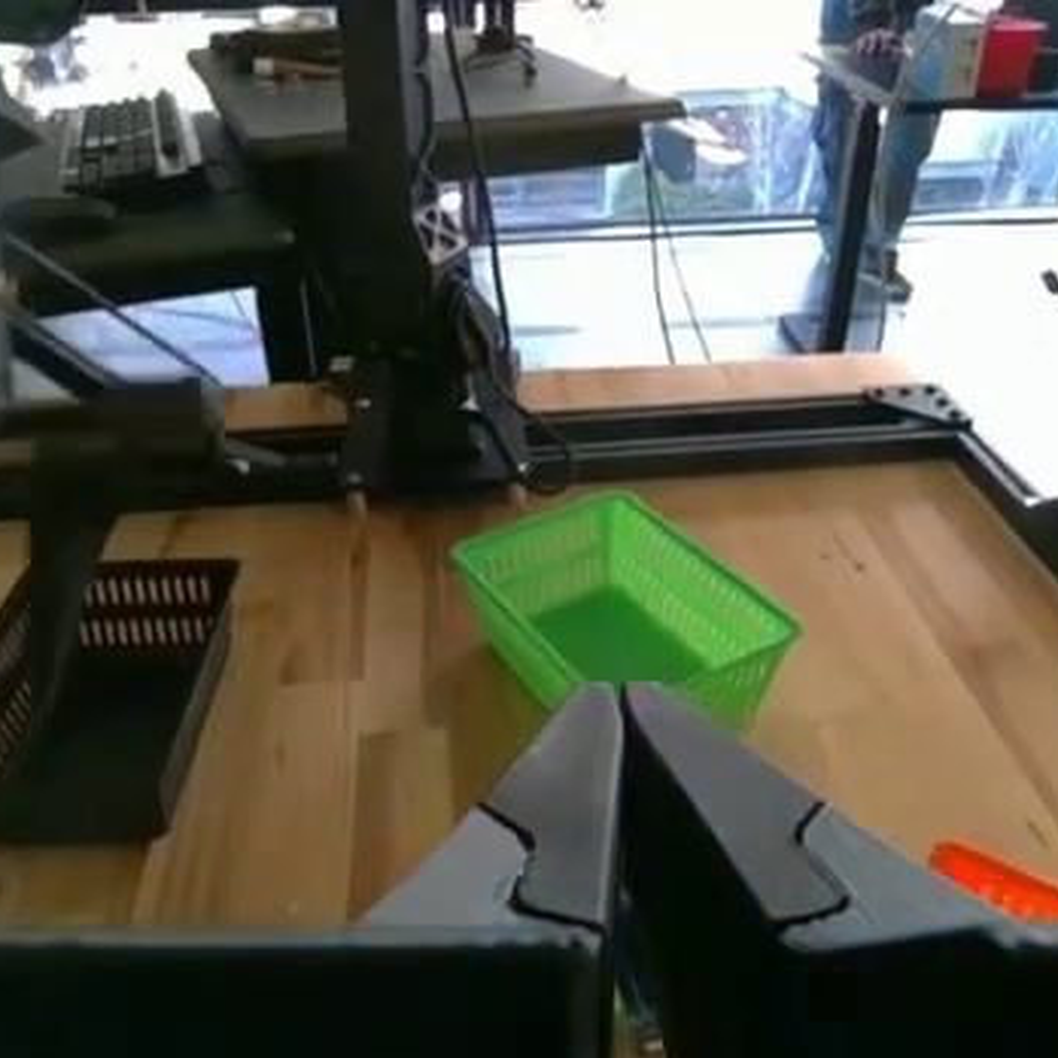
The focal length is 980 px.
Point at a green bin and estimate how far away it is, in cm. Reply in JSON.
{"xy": [609, 597], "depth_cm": 55.7}
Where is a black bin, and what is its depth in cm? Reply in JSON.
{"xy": [95, 746], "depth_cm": 46.9}
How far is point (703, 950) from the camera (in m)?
0.07
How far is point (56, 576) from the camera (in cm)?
30.2
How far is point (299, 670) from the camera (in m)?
0.52
